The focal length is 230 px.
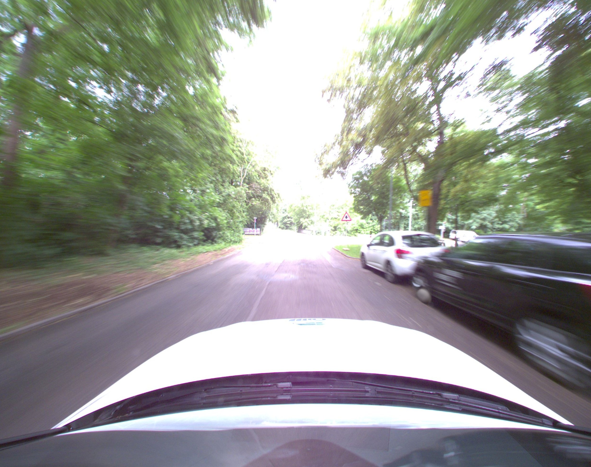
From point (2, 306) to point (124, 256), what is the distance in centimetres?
465

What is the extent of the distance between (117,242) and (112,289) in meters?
5.28

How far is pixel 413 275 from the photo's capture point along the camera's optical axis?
17.4ft

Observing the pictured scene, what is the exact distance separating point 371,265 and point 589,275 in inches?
248

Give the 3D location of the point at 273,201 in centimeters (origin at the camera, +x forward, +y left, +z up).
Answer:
(2728, 253, 376)

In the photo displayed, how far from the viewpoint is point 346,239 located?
34459mm

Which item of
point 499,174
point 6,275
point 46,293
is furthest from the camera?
point 499,174

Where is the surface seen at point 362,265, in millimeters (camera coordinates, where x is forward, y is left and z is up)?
(9310, -2720, -1286)

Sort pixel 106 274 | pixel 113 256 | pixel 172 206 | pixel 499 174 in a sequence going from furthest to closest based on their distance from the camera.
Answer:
1. pixel 499 174
2. pixel 172 206
3. pixel 113 256
4. pixel 106 274

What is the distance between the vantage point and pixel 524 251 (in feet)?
9.30

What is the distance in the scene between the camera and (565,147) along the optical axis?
6323 millimetres

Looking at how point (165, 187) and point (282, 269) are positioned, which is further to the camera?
point (165, 187)

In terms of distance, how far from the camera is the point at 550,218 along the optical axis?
19.6 metres

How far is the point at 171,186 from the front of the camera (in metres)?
13.3

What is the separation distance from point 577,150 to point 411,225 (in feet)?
114

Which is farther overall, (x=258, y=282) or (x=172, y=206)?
(x=172, y=206)

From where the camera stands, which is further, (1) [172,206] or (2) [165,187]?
(1) [172,206]

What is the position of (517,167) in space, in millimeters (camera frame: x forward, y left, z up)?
(18764, -18751, 5516)

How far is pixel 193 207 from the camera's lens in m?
14.0

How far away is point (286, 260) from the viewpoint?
454 inches

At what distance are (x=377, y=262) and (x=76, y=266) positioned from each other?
911cm

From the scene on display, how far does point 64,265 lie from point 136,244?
405 centimetres

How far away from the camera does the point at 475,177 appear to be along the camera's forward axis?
1778 cm
